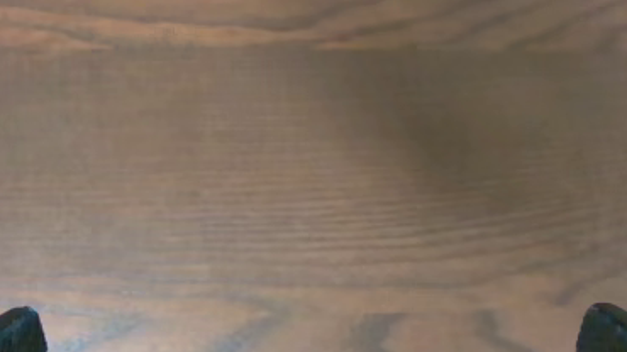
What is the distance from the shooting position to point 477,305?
351 millimetres

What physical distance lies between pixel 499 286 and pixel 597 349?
276 mm

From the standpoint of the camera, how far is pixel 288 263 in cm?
34.7

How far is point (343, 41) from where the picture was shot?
38.7 cm

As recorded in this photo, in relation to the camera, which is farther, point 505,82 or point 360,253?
point 505,82

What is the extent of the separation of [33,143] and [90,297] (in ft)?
0.350

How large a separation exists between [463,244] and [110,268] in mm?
222

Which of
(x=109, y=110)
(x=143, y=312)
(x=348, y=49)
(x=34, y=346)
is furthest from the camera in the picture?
(x=348, y=49)

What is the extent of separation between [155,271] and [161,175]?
61 mm

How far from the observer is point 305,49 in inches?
15.06

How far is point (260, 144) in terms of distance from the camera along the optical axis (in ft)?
1.191

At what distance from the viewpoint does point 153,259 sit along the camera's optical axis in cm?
34.0

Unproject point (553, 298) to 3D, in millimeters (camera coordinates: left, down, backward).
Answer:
(-153, 78, -357)

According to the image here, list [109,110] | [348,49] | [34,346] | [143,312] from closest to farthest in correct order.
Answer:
[34,346] < [143,312] < [109,110] < [348,49]

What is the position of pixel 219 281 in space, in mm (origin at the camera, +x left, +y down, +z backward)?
(58, 65, -341)

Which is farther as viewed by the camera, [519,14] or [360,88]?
[519,14]

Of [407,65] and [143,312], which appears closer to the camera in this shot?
[143,312]

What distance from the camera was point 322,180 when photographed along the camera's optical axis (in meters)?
0.361

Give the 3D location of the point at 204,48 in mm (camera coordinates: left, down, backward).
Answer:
(76, -89, -376)

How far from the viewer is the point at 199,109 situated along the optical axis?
365 millimetres

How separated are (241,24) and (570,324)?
0.294m

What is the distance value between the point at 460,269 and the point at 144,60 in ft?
0.824

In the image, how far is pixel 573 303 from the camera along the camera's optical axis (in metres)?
0.357
